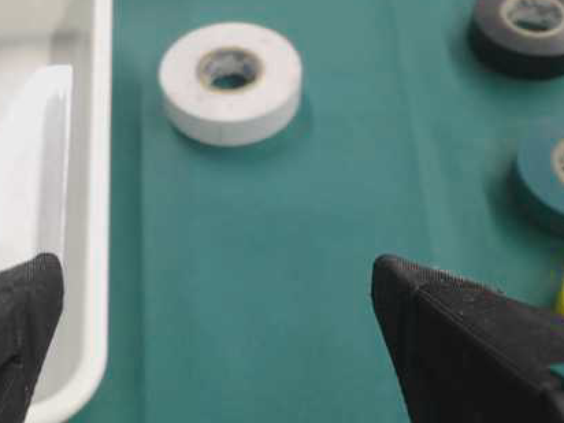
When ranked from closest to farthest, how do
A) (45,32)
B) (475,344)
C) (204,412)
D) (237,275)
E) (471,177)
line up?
(475,344) → (204,412) → (237,275) → (471,177) → (45,32)

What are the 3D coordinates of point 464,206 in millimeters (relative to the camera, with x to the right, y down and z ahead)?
(90, -3, 441)

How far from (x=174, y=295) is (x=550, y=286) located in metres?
0.174

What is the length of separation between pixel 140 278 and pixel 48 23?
188 millimetres

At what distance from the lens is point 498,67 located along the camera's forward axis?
0.499 meters

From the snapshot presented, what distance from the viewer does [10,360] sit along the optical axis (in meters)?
0.139

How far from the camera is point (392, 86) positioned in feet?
1.612

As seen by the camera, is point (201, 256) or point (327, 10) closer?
point (201, 256)

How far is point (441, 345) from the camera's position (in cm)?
12.8

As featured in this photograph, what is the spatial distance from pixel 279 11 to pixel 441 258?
0.195m

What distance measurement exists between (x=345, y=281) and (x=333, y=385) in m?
0.055

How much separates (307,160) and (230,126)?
0.044 metres

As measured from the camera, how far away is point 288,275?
0.413 meters

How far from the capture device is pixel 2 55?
50.1 cm

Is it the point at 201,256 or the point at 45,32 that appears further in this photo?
the point at 45,32

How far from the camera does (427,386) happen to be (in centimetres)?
14.1

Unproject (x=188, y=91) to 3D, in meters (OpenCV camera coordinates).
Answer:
(-0.050, -0.064, 0.463)

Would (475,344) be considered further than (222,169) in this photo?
No

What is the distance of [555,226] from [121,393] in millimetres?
219

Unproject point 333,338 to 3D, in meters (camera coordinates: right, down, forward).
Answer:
(0.023, 0.057, 0.392)

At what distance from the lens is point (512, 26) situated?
497 millimetres

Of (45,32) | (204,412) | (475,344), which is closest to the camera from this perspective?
(475,344)

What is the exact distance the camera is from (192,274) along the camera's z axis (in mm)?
412
